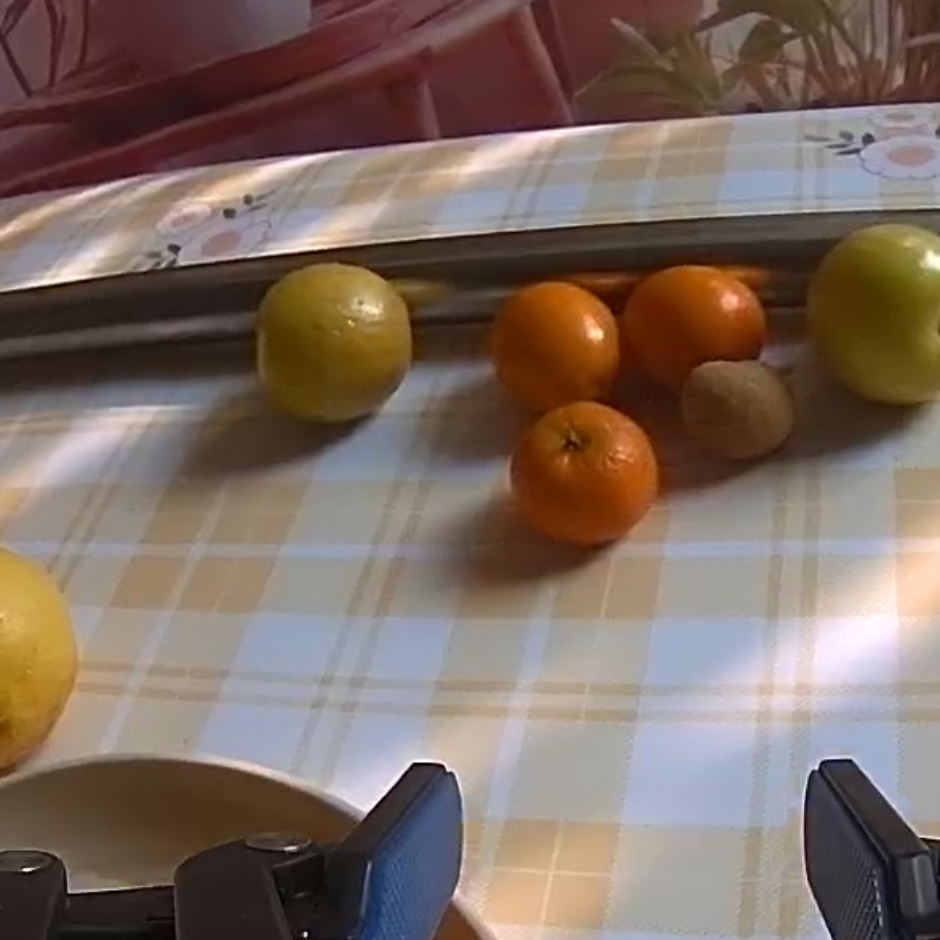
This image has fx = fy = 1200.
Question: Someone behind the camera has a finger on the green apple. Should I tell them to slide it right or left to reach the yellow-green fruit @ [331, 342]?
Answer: left

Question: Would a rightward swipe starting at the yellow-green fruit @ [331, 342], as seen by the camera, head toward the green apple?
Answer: yes

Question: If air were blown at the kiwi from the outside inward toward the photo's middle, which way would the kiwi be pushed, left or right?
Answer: left

